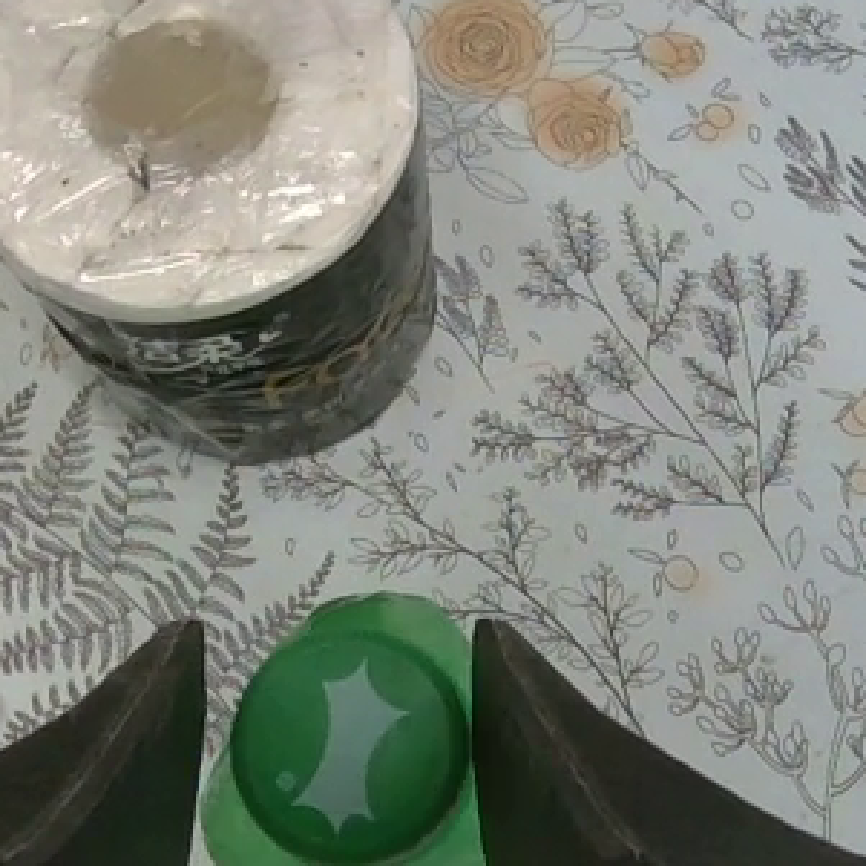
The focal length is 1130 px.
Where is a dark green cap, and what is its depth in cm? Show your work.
Pixel: (349, 737)
Opposite edges: (231, 749), (467, 749)
Span in pixels = 467 − 231 = 236 px
Real span ≈ 2.9 cm
Distance = focal length × real span ÷ span in pixels = 1130 × 2.9 ÷ 236 = 13.9 cm
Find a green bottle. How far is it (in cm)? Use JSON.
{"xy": [340, 815], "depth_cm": 13.2}
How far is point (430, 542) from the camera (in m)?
0.31
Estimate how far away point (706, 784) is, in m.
0.09
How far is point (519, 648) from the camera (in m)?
0.13
